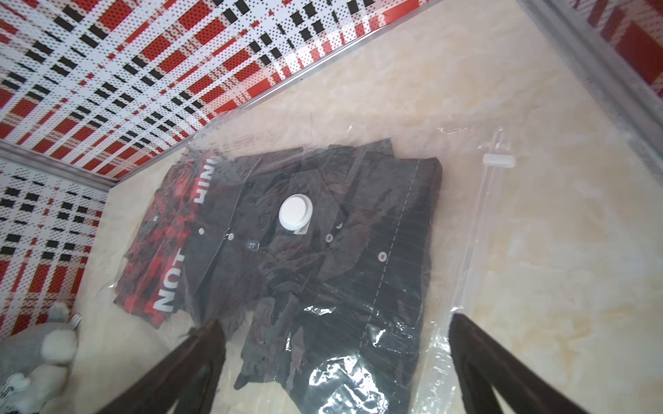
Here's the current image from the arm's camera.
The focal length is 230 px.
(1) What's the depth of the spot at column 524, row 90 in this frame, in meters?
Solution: 0.300 meters.
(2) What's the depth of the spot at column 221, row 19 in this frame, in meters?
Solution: 0.447 meters.
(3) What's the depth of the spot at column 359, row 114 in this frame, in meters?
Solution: 0.408 meters.
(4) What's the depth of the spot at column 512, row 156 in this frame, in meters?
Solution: 0.280 meters.
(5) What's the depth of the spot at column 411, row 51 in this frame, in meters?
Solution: 0.405 meters.
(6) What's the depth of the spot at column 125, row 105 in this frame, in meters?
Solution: 0.571 meters.
